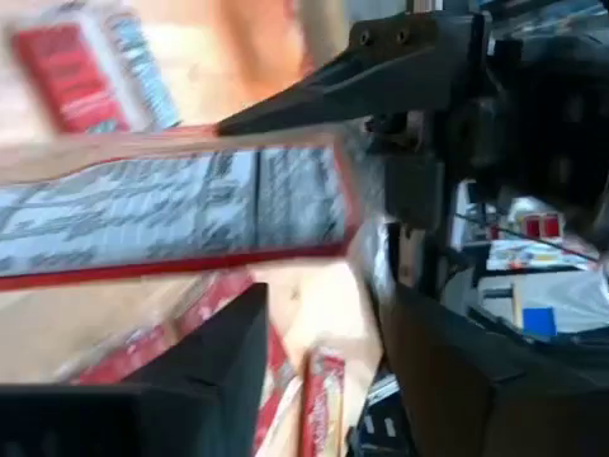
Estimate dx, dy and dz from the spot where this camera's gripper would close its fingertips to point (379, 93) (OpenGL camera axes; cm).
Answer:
(2.1, 6.7, -3.3)

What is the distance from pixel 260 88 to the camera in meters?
0.449

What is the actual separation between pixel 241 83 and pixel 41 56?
22.6 centimetres

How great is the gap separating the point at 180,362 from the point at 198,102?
13.42 inches

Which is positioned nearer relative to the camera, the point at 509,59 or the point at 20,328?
the point at 509,59

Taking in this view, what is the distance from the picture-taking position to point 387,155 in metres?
0.156

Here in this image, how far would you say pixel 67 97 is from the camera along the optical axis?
9.43 inches

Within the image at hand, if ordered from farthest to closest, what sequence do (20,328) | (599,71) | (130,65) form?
(130,65)
(20,328)
(599,71)

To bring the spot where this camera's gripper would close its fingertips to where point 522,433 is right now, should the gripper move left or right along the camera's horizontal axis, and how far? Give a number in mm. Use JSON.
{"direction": "right", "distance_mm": 22}

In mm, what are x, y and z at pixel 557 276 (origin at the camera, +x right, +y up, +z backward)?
(2472, -466, -4101)

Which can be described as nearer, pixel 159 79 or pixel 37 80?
pixel 37 80

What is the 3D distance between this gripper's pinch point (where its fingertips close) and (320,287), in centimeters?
44.2

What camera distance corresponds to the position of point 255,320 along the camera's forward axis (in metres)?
0.083

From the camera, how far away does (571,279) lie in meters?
4.020

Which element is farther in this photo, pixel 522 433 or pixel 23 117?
pixel 23 117

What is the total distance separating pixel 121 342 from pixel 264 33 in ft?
1.054

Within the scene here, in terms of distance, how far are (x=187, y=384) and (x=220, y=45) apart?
408mm

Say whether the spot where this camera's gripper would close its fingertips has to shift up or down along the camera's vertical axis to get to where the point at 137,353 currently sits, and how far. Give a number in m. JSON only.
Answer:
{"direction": "down", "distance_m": 0.066}

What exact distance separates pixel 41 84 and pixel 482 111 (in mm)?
238

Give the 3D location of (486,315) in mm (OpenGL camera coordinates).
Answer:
(283, -136, -651)

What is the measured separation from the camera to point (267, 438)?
39.8cm

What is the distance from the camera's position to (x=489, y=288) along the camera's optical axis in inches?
149.59

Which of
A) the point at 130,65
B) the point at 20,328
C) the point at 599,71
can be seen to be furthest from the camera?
the point at 130,65

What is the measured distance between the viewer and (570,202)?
0.443 feet

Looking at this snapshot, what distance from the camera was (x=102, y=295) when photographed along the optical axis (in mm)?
260

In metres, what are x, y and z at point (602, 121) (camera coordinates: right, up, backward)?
(0.085, 0.031, -0.121)

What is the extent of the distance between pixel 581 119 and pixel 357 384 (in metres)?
0.566
